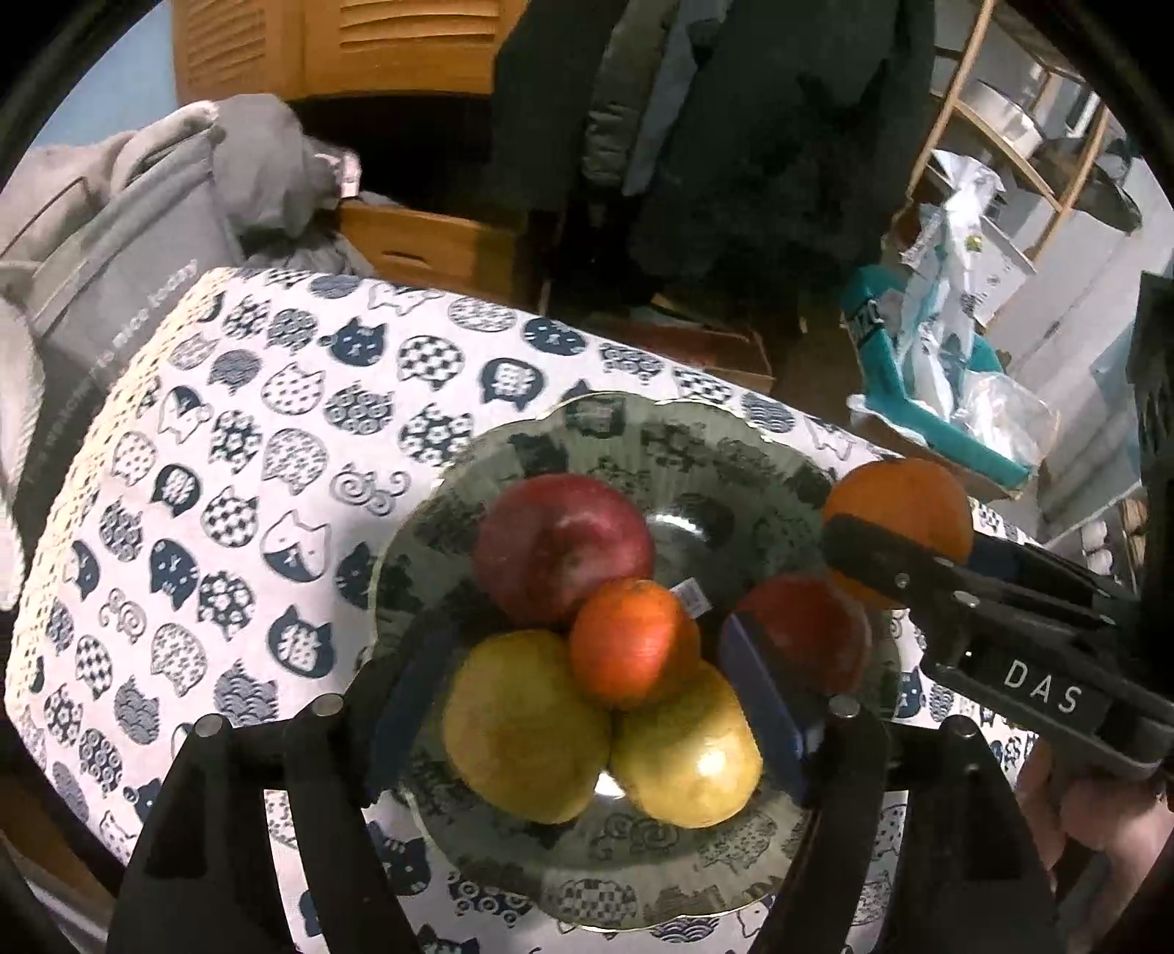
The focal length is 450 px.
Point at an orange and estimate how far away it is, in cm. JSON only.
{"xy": [633, 641], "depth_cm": 13.3}
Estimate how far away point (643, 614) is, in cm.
13.7
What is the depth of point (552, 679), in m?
0.143
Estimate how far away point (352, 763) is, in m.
0.064
